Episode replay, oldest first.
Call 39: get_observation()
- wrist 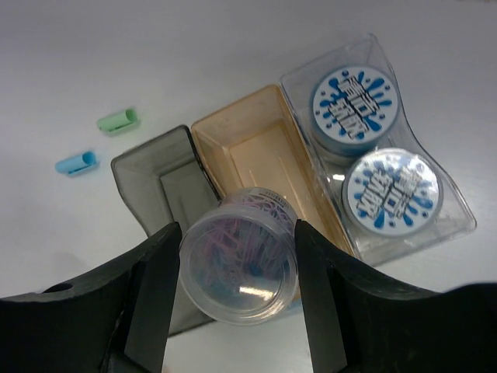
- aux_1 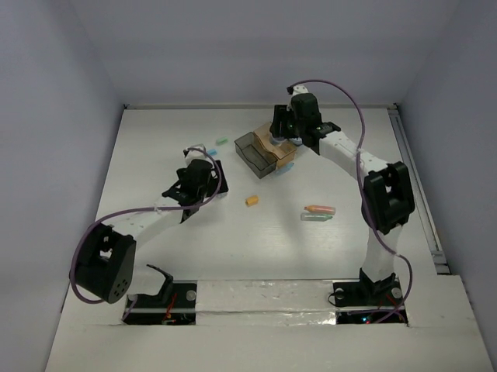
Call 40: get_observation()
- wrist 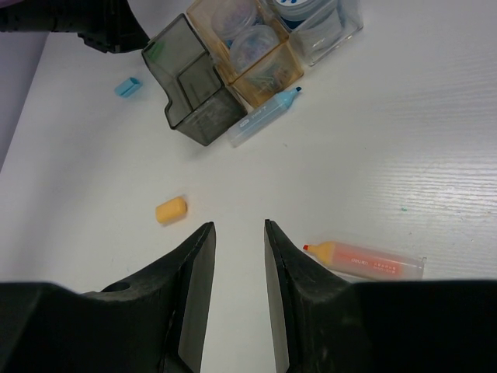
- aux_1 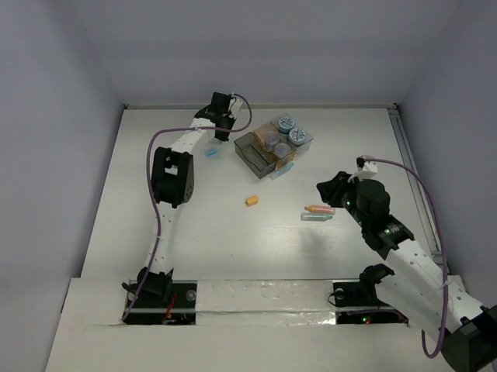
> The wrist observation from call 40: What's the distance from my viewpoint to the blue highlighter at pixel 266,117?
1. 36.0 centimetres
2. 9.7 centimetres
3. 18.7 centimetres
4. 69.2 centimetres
1.
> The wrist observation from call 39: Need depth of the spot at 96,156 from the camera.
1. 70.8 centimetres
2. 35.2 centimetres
2.
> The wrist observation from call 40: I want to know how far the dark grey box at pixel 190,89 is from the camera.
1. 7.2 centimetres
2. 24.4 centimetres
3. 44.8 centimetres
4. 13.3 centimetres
3.
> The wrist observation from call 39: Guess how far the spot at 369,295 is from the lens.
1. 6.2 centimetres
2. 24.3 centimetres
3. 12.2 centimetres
1.
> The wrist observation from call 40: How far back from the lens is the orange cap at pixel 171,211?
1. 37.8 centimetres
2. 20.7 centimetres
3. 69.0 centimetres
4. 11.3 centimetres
1.
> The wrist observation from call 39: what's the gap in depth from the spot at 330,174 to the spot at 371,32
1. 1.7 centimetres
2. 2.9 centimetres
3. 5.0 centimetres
3.
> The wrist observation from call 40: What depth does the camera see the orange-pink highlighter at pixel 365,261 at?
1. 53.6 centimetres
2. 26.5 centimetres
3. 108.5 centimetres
2.
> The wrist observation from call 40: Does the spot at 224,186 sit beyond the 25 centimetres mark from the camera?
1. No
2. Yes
2.
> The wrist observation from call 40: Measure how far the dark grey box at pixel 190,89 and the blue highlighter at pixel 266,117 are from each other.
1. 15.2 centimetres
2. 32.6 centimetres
1.
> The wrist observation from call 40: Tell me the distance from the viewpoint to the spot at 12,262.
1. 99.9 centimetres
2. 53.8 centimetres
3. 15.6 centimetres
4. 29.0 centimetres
2.
